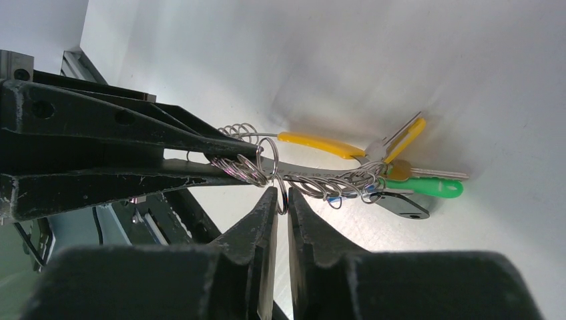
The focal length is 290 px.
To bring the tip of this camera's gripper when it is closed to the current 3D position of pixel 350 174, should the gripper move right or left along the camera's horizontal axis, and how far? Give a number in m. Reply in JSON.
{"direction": "right", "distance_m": 0.038}

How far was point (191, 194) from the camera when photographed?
34.9cm

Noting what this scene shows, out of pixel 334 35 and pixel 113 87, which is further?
pixel 334 35

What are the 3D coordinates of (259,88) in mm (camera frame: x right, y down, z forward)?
(-25, -68, 271)

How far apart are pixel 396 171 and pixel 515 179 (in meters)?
0.063

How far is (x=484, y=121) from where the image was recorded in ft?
0.544

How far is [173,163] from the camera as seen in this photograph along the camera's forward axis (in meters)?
0.178

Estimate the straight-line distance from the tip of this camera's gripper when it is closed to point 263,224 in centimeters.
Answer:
5.5

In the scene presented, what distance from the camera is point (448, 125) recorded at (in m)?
0.177

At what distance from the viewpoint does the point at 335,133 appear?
22.4cm

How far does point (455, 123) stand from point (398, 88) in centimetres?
4.3

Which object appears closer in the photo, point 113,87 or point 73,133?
point 73,133

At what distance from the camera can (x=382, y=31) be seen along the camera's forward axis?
200mm

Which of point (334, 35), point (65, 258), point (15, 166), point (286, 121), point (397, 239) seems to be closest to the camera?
point (65, 258)

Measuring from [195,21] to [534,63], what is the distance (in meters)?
0.314

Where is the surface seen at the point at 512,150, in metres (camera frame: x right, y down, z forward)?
(0.126, -0.006, 0.158)

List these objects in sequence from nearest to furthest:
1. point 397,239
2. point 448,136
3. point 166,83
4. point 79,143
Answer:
point 79,143, point 448,136, point 397,239, point 166,83

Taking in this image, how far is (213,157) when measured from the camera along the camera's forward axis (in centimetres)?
17.2

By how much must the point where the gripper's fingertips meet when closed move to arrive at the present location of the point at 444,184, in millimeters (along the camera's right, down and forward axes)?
(92, -3, 13)

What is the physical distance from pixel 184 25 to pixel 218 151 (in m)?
0.248

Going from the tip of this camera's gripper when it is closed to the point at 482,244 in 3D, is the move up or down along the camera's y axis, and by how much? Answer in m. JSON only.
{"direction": "down", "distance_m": 0.032}

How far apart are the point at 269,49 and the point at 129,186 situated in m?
0.174

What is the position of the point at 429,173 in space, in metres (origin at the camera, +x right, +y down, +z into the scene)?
(0.087, 0.008, 0.174)

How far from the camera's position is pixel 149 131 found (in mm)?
151

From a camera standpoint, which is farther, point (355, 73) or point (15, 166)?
point (355, 73)

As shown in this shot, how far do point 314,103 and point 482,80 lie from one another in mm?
115

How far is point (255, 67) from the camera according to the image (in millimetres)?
273
